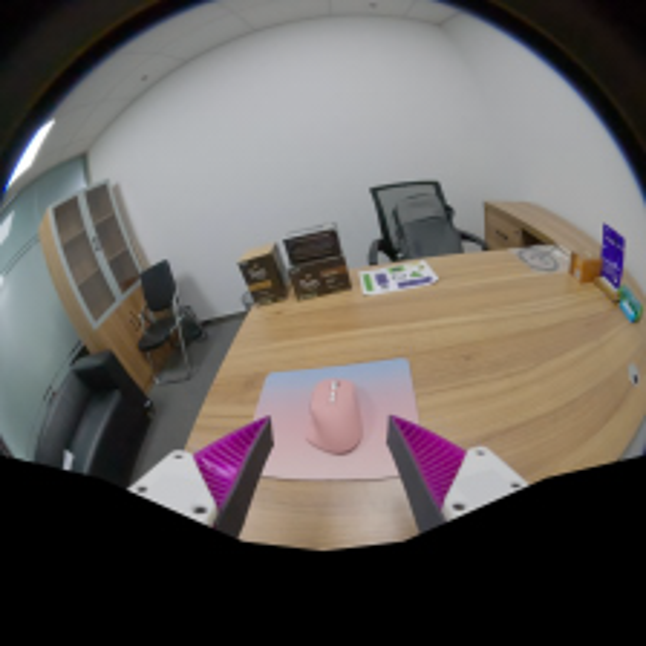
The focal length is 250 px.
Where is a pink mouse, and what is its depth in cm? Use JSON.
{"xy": [338, 428], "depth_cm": 30.6}
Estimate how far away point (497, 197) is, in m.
1.42
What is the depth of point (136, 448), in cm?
120.2
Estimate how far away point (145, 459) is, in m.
1.12
